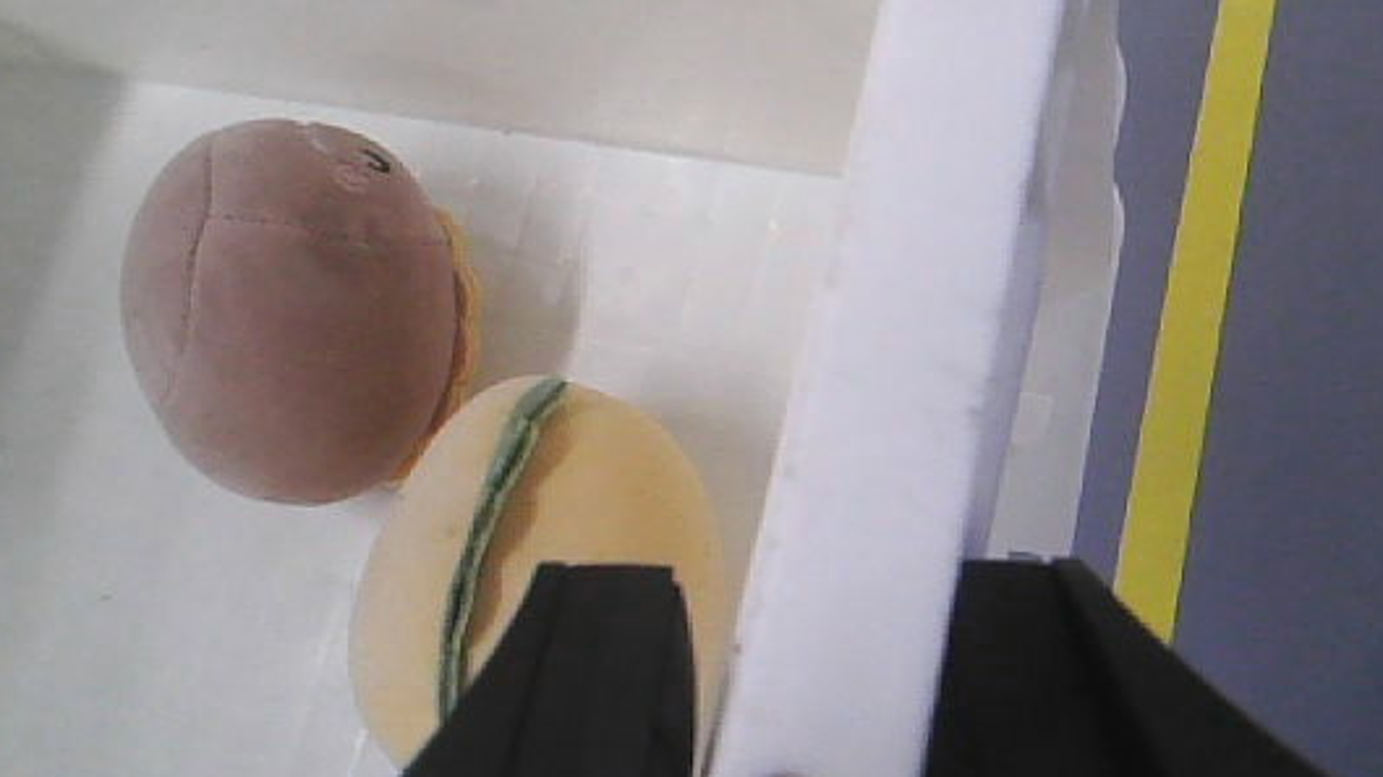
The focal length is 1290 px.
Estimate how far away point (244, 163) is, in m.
0.30
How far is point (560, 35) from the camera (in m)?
0.31
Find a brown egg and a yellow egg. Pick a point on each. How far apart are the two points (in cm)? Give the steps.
Brown egg: pixel (299, 299), depth ≈ 29.6 cm
Yellow egg: pixel (613, 493), depth ≈ 27.6 cm
Difference in the image plane ≈ 8.5 cm
Depth difference = 29.6 − 27.6 = 2.0 cm
Total distance = √(difference in the image plane² + depth difference²) = √(8.5² + 2.0²) = 8.7 cm
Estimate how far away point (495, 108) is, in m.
0.37
